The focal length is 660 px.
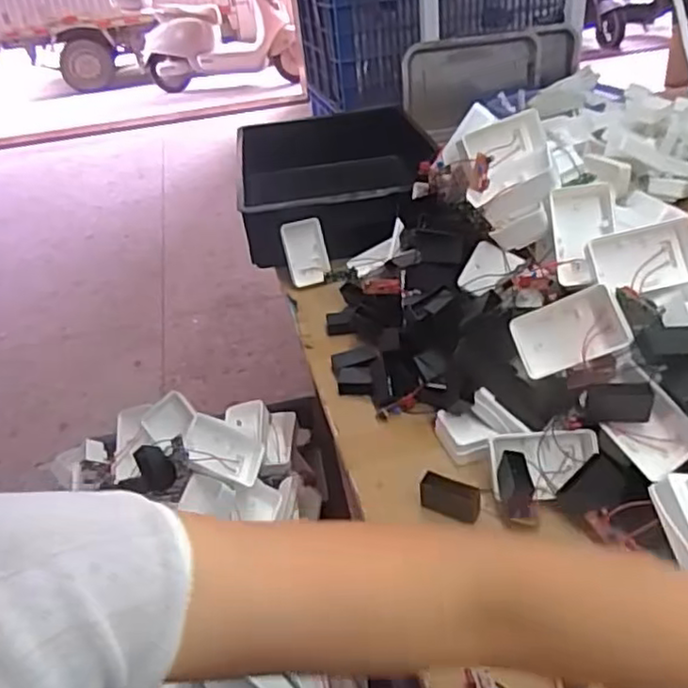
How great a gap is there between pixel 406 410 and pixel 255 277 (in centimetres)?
193.0

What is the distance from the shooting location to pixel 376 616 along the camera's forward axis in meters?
0.321

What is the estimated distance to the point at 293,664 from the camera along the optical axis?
0.323 m

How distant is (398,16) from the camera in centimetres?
154.0

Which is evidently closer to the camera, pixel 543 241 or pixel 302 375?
pixel 543 241

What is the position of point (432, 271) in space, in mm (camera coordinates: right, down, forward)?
(93, -76, 689)

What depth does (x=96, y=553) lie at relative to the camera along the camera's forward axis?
0.242m

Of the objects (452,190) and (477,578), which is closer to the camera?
(477,578)

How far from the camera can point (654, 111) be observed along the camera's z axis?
3.526ft

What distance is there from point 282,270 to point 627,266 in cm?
51.8

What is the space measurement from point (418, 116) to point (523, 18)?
0.342 meters

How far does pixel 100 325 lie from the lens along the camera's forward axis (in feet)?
7.921

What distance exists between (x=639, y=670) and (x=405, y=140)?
113.9 cm

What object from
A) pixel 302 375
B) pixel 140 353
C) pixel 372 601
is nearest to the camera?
pixel 372 601

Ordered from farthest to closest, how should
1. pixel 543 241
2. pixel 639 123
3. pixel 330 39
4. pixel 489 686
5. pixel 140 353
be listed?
pixel 140 353 > pixel 330 39 > pixel 639 123 > pixel 543 241 > pixel 489 686

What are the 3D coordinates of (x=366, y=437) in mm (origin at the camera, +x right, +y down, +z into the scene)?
(23, 93, 672)

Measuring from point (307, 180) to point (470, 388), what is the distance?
88.1cm

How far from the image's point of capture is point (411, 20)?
155.0 cm

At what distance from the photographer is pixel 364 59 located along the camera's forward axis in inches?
62.82

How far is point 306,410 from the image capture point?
1.077 m

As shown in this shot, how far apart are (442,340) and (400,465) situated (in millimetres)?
130

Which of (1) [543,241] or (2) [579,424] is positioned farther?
(1) [543,241]

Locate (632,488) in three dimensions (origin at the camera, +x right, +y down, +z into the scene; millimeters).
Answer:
(231, 116, 540)
